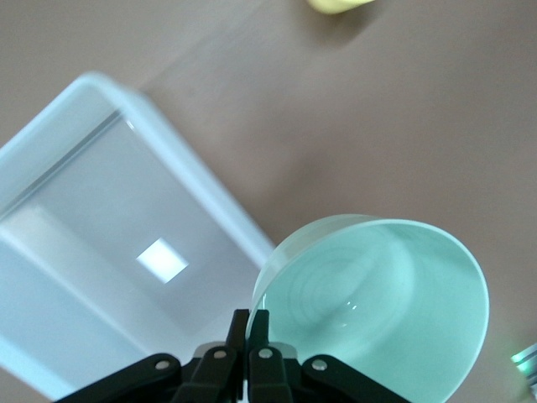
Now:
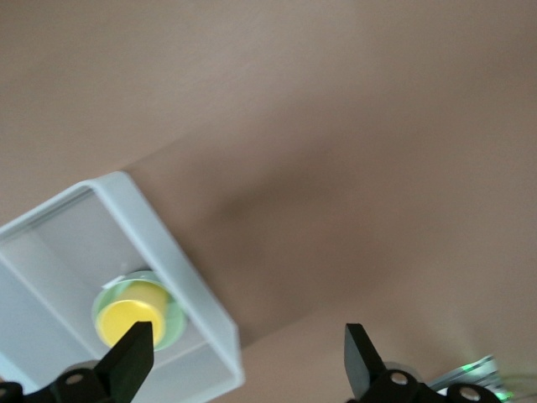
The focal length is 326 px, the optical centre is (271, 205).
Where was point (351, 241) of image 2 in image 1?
[444, 161]
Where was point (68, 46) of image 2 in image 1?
out of view
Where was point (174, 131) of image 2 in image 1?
[193, 35]
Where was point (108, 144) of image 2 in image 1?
[108, 68]
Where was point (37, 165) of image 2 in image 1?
[22, 113]
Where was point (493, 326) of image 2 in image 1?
out of view
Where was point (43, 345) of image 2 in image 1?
[70, 349]
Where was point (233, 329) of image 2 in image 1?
hidden
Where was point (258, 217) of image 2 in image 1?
[317, 145]
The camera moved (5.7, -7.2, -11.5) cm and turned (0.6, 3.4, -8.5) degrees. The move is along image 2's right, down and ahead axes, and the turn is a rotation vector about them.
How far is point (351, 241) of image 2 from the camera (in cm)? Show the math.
Same point in image 1: (444, 161)
Lens distortion: small
Corrected for the turn = (444, 161) rotated by (-0.6, -3.4, 8.5) degrees = (424, 190)
Disparity in x = 424 - 351 = 73 px
Pixels from centre = 424 - 271 = 153 px
Depth = (focal length * move right - pixels from centre * move ahead) / disparity = (326 * 5.7 - 153 * (-11.5)) / 73 = (1858.2 - (-1759.5)) / 73 = 3617.7 / 73 = 49.6 cm
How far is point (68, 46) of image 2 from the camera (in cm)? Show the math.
Same point in image 1: out of view, so can't triangulate
Depth by eye ~ 37.5 cm
